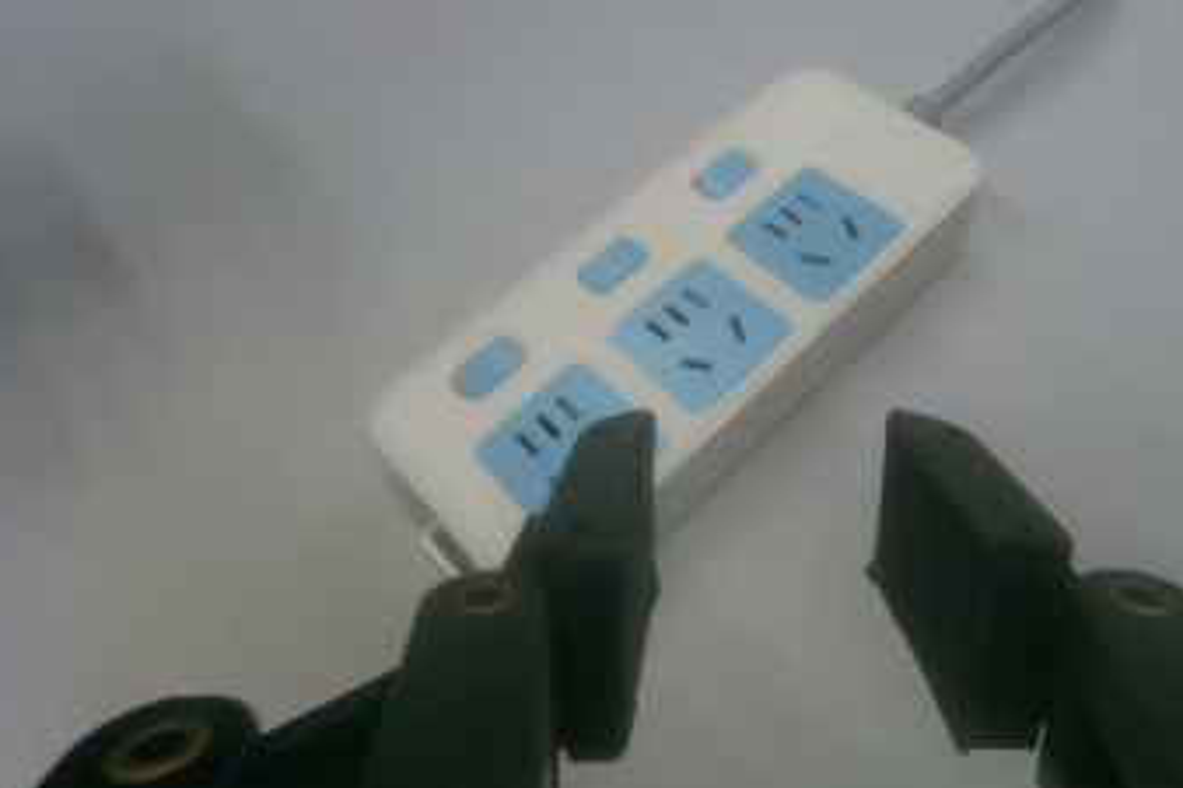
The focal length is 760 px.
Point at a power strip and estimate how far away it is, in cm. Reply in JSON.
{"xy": [691, 316], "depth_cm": 18.8}
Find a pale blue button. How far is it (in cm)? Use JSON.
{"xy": [495, 358], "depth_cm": 18.8}
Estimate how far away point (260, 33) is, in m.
0.305
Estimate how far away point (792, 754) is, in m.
0.168
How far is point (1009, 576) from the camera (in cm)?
7.3
